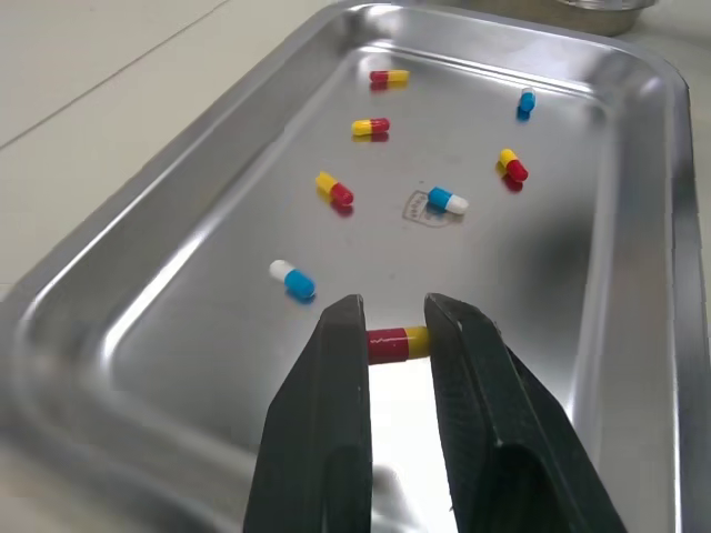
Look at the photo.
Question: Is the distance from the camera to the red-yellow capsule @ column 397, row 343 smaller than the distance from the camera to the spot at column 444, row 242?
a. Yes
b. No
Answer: a. Yes

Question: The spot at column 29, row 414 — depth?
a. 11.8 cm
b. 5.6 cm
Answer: a. 11.8 cm

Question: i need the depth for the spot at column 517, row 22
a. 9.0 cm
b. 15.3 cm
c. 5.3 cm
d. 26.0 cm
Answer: d. 26.0 cm

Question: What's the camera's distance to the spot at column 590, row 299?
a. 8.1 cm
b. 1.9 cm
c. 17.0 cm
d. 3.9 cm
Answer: c. 17.0 cm

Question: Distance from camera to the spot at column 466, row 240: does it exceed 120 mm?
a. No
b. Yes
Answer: b. Yes

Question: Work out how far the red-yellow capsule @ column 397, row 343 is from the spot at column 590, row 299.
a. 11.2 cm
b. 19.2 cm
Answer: a. 11.2 cm

